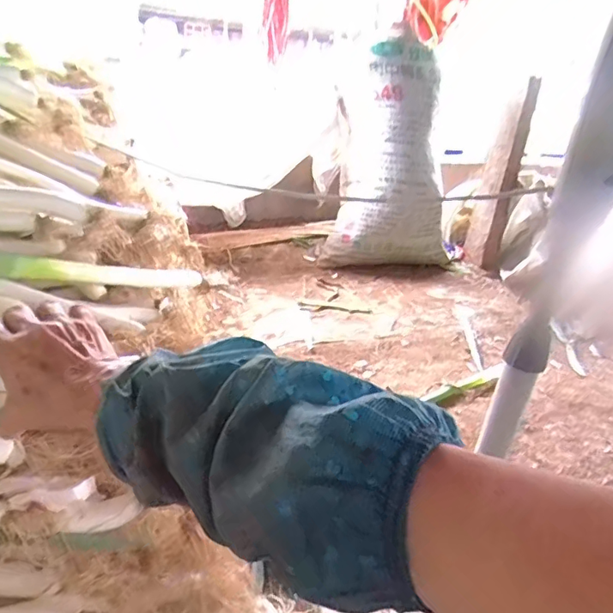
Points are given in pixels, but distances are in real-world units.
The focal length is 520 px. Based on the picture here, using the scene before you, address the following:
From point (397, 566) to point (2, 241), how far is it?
499mm

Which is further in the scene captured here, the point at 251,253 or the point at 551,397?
the point at 251,253

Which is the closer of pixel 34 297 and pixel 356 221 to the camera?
pixel 34 297

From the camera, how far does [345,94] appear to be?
5.796ft

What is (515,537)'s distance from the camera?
0.622ft

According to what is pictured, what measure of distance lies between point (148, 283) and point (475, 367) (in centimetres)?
94.1

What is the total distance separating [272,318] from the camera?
1.45 metres

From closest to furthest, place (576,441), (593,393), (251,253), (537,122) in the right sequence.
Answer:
1. (576,441)
2. (593,393)
3. (251,253)
4. (537,122)

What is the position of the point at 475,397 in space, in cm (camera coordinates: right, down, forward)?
(38.8, 20.8, 119.8)

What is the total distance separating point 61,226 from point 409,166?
4.300 feet

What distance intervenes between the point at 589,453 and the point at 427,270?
0.88 metres

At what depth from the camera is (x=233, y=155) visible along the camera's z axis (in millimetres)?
2261

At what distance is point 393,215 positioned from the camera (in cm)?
171.6

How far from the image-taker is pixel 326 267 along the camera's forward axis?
1.77 metres

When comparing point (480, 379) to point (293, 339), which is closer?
point (480, 379)

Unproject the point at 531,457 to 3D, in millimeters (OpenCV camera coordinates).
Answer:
(471, 315, 1087)

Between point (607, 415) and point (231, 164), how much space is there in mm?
1726

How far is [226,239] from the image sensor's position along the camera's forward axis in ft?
6.53

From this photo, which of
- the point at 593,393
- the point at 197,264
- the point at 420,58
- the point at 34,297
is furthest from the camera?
the point at 420,58

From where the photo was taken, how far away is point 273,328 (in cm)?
141.5

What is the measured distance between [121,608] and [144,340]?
25.1 centimetres

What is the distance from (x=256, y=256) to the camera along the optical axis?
1833mm

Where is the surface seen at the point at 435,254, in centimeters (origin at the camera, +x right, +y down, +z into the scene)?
(46.8, -18.8, 188.6)
